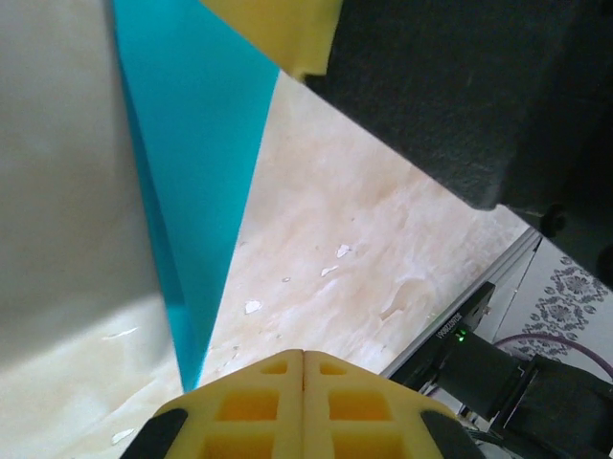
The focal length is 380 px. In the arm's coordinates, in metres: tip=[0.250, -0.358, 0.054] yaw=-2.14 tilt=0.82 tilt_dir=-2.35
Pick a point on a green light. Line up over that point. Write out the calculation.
Green light: pixel (461, 338)
Where the gripper would land: (218, 298)
Error right in the picture ≈ 0.228 m
Error up in the picture ≈ -0.201 m
Picture right, in the arm's axes = (cos(yaw), sin(yaw)) = (cos(-2.14), sin(-2.14)) = (-0.539, -0.842)
Picture up, in the arm's axes = (-sin(yaw), cos(yaw)) = (0.842, -0.539)
Move = error right × picture right + error up × picture up = 0.228 × (-0.539, -0.842) + (-0.201) × (0.842, -0.539) = (-0.292, -0.084) m
Goal = tip + move = (0.250, -0.358) + (-0.292, -0.084) = (-0.042, -0.442) m
Length of the move = √((-0.292)² + (-0.084)²) = 0.304 m
Lined up to begin with (within 0.02 m)? 0.304 ≥ 0.02, so no
